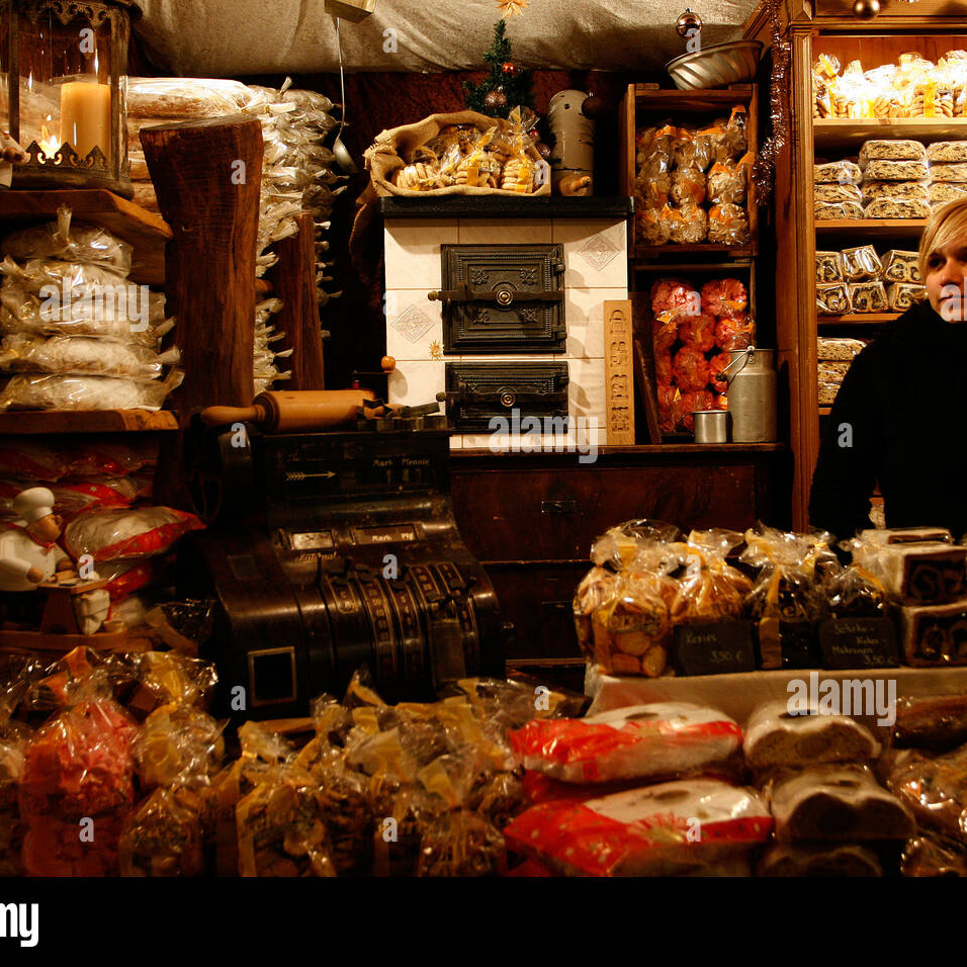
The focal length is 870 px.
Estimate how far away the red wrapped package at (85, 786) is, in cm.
106.6
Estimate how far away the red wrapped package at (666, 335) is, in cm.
385.5
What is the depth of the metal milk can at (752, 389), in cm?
352.3
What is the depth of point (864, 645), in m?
1.234
